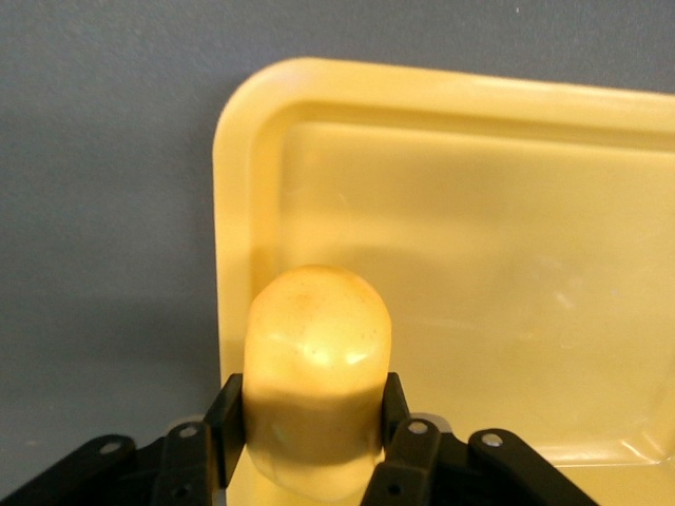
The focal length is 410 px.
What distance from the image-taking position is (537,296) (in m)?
0.229

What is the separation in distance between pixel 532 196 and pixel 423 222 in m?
0.057

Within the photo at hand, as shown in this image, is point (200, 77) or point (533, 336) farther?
point (533, 336)

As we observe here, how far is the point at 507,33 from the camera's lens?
176mm

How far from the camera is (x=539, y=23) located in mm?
176

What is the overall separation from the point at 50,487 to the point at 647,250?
0.277 meters

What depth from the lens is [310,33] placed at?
0.168 meters

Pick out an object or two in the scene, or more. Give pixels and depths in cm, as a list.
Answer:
- potato [317, 369]: 12.7 cm
- tray [475, 210]: 20.4 cm

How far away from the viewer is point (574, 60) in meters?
0.183

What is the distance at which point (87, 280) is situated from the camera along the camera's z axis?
0.655ft

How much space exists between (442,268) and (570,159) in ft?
0.267

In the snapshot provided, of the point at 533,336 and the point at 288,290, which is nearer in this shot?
the point at 288,290

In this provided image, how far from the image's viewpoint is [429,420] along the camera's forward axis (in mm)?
122

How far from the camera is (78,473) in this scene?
3.80 inches

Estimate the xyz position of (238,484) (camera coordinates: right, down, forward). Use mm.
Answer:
(-58, 130, 232)

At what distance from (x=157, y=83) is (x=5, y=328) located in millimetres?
147

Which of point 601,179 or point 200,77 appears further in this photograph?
point 601,179

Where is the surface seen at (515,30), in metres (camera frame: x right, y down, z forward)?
(0.076, -0.099, 0.176)
